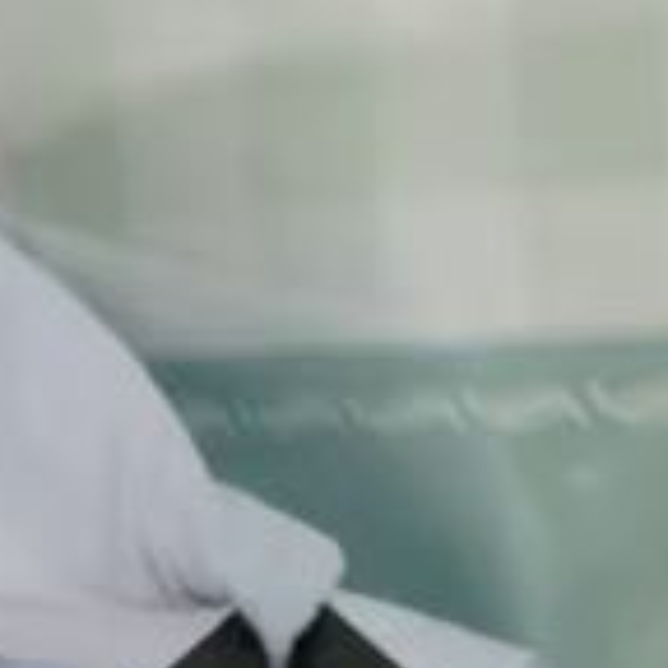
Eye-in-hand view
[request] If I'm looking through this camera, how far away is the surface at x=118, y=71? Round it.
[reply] ~34 cm
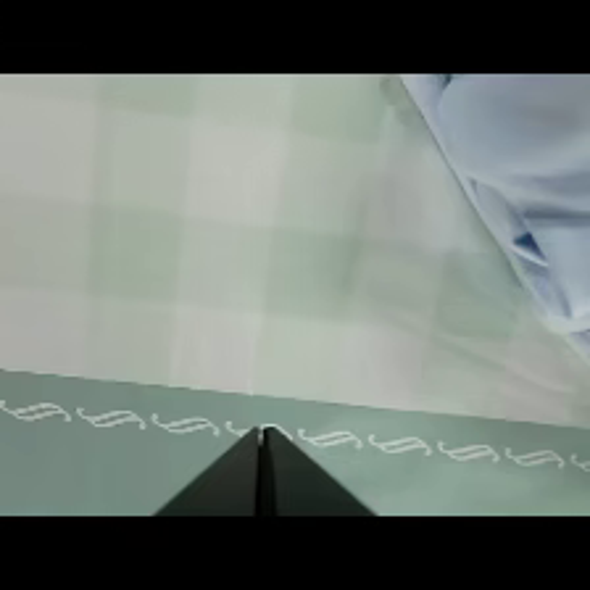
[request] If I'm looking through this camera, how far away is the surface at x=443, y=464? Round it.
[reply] ~31 cm
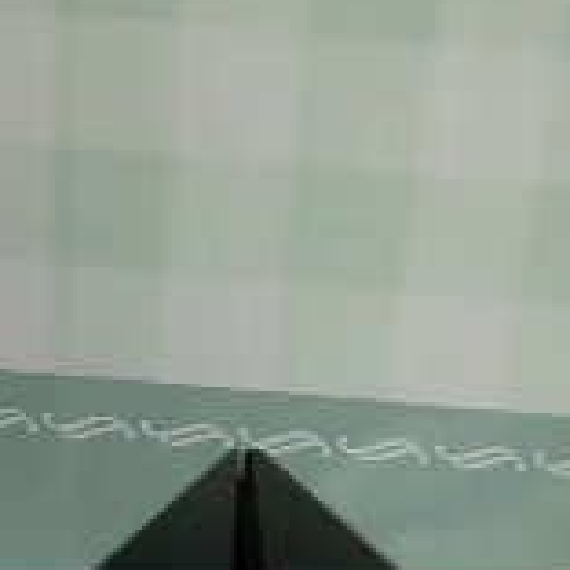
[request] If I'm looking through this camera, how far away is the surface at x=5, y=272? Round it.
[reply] ~29 cm
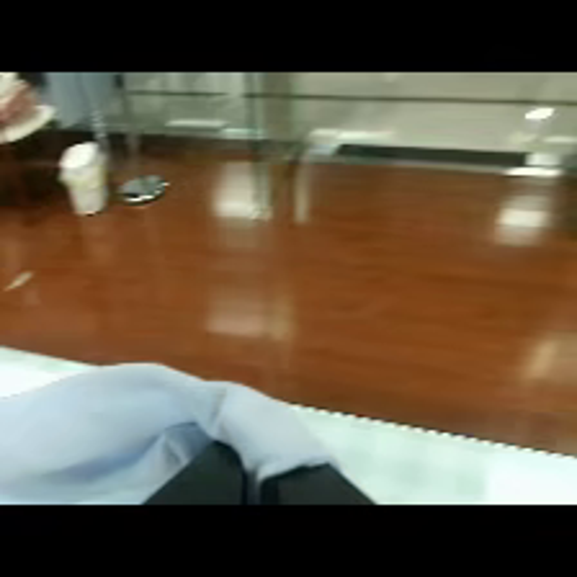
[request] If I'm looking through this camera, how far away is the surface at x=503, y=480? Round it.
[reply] ~78 cm
